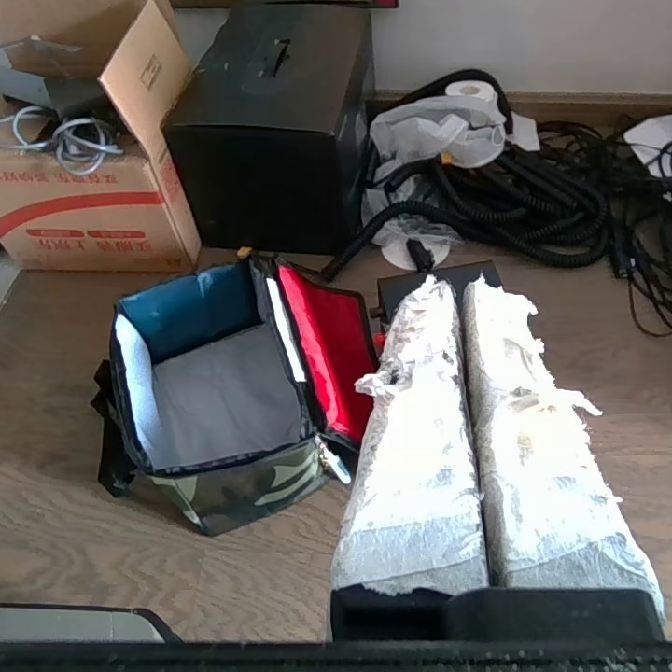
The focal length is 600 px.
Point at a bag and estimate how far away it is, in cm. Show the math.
Location: (235, 412)
Endpoints: (197, 526), (270, 259)
Apparent size = √((270 − 197)² + (526 − 259)²) = 277 px
True size ≈ 35.1 cm
Distance from the camera = focal length × true size / apparent size = 600 × 35.1 / 277 = 76.0 cm
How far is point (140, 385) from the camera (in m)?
0.73
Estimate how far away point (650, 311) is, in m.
0.93
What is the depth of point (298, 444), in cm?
63.8
